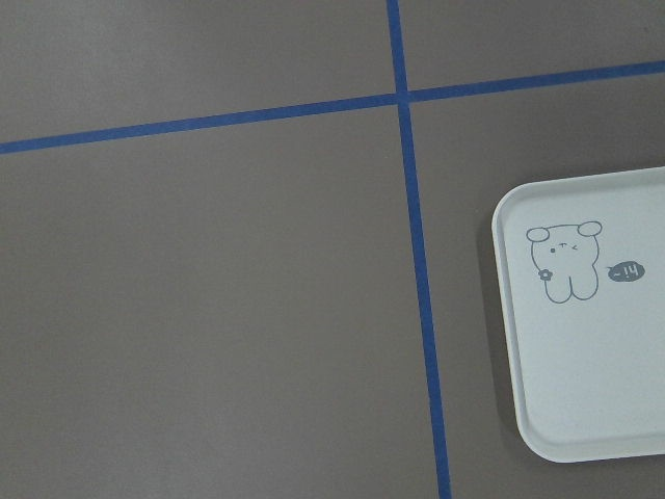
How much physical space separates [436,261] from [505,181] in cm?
8.7

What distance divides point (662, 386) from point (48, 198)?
0.541 metres

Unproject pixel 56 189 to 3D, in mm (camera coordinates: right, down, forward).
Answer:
(-247, -56, 432)

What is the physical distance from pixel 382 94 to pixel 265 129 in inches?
4.13

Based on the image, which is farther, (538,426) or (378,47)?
(378,47)

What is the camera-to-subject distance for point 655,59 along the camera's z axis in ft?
1.291

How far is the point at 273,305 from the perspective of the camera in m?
0.411

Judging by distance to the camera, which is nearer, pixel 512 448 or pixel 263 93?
pixel 512 448

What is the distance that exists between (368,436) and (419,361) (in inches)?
2.95

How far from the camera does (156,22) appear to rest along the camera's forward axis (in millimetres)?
431

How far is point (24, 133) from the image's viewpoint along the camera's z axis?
1.433ft

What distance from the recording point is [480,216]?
399 mm

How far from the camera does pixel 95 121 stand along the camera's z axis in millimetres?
432

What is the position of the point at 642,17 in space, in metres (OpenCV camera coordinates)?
(0.256, -0.194, 0.396)

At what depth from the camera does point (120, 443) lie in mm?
417

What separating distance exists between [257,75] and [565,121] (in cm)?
26.3

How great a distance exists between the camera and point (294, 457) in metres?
0.403

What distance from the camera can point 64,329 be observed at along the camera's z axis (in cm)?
42.6

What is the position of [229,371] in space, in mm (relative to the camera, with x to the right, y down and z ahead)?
(-88, 102, 412)

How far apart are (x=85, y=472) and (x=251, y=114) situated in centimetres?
34.3

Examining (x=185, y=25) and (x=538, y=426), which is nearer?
(x=538, y=426)
